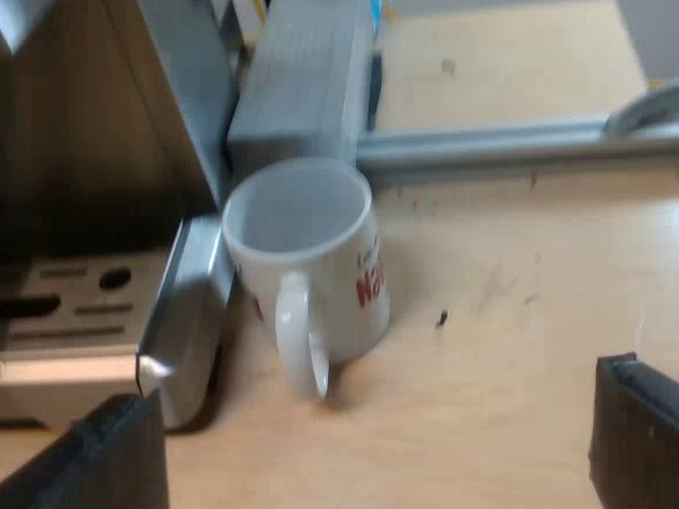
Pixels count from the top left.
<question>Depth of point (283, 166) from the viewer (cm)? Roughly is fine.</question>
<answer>41</answer>
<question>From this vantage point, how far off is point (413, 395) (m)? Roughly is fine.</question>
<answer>0.39</answer>
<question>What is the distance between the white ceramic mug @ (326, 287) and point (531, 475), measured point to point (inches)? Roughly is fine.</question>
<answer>5</answer>
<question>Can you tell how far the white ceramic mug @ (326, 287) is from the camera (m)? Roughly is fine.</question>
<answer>0.37</answer>
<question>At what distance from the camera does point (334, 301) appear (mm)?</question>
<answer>374</answer>
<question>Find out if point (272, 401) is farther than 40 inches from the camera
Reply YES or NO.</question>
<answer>NO</answer>
